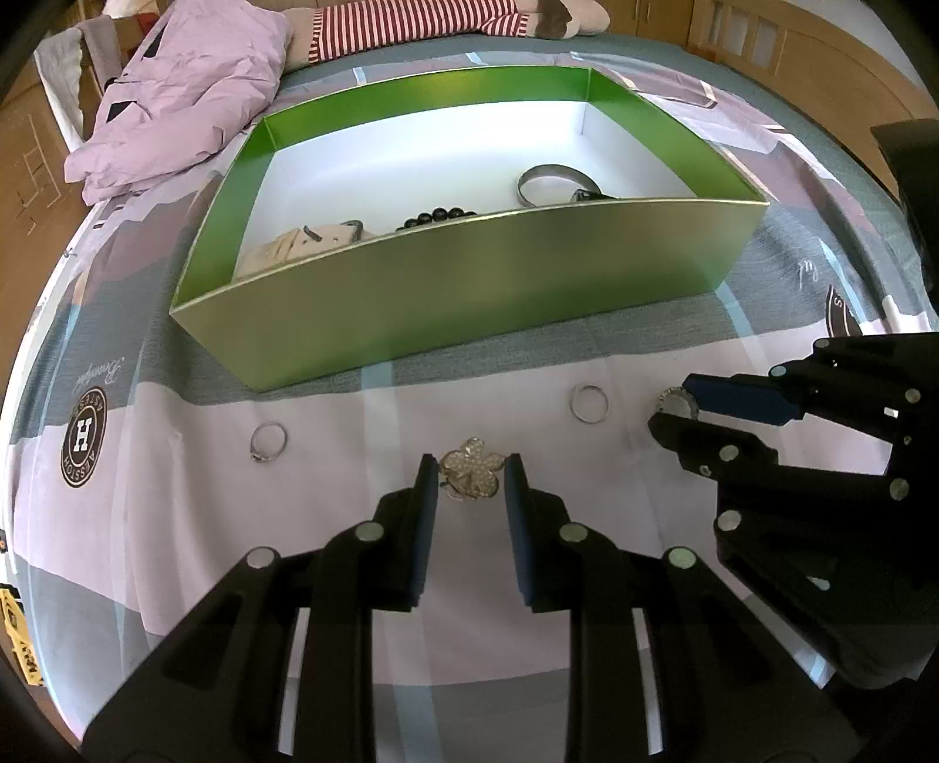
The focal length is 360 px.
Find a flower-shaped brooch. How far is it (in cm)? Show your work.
Pixel: (473, 473)
Endpoints: (463, 499), (477, 438)
Size in pixels = √((477 − 463)² + (499 − 438)²) = 63 px
Actual size ≈ 2.2 cm
Distance = focal length × actual size ÷ size in pixels = 360 × 2.2 ÷ 63 = 12.6 cm
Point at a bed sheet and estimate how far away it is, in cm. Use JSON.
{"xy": [176, 529], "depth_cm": 11.5}
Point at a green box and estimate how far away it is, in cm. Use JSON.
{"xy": [470, 288], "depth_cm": 13.5}
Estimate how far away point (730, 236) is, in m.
0.14
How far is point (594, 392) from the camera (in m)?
0.15
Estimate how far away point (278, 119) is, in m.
0.19
